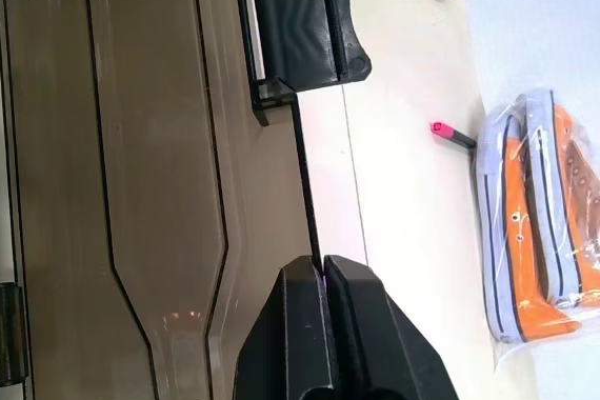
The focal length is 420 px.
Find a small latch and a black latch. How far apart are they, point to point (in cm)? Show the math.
Small latch: at (6, 303), depth ≈ 13.4 cm
Black latch: at (311, 50), depth ≈ 10.6 cm
Difference in the image plane ≈ 11.8 cm
Depth difference = 13.4 - 10.6 = 2.8 cm
Total distance = sqrt(difference in the image plane^2 + depth difference^2) = sqrt(11.8^2 + 2.8^2) = 12.1 cm
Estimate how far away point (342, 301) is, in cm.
7.3
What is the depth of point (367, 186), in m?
0.303
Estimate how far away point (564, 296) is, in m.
0.374
